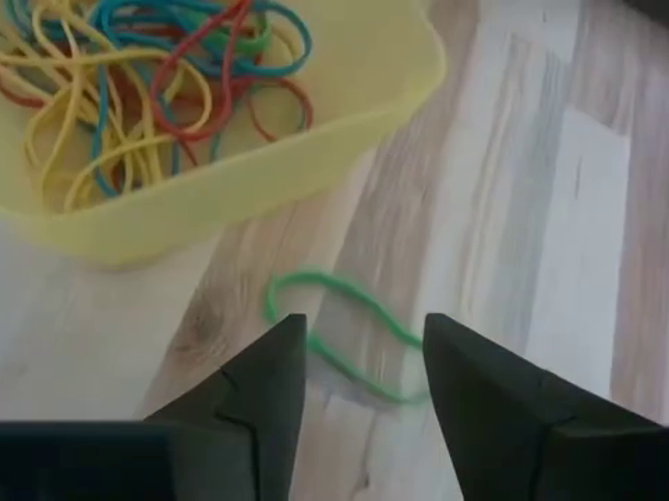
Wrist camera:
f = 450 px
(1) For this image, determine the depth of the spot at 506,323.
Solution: 0.191 meters
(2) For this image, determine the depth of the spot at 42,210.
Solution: 0.147 meters
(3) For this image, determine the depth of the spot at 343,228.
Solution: 0.182 meters
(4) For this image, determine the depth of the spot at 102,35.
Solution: 0.156 meters
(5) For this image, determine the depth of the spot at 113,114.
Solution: 0.154 meters
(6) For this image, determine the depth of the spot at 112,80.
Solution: 0.157 meters
